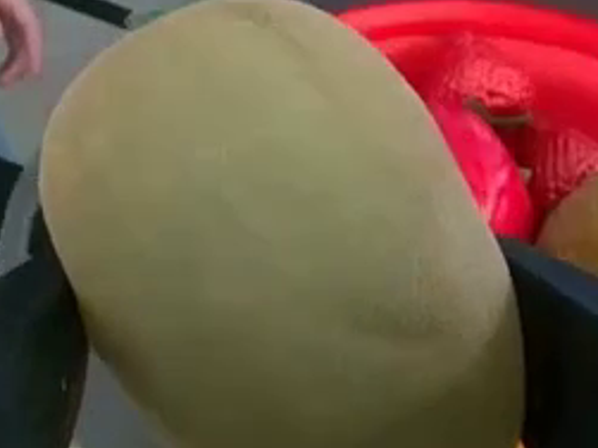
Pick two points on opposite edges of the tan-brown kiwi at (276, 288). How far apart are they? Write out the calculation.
True size ≈ 4.7 cm
Edge pixels: (115, 375), (466, 187)
Apparent size = sqrt((466 - 115)^2 + (375 - 187)^2) = 398 px
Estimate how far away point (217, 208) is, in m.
0.084
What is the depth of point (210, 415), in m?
0.086
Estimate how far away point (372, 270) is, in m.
0.083
